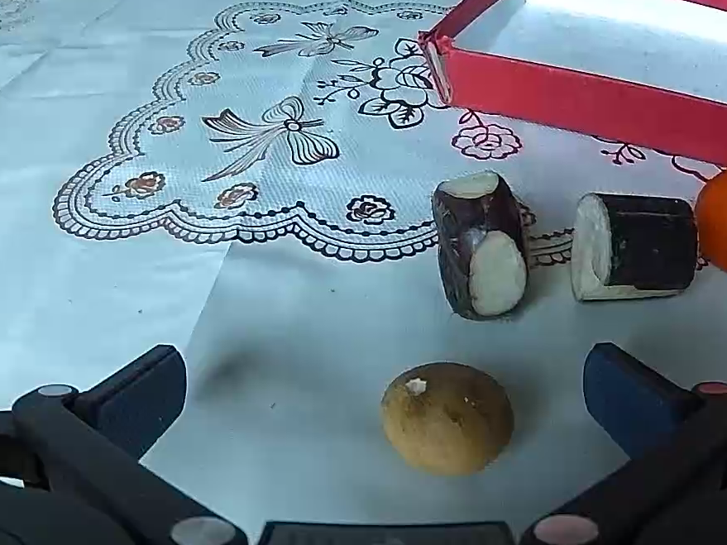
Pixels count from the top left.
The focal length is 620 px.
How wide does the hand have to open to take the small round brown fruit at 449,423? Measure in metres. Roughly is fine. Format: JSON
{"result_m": 0.03}
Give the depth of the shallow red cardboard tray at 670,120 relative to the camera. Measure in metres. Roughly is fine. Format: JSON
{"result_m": 0.25}
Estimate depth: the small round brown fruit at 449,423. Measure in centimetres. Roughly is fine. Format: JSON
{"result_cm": 14}
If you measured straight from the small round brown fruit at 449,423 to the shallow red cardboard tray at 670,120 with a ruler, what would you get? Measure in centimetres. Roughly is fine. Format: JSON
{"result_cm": 18}
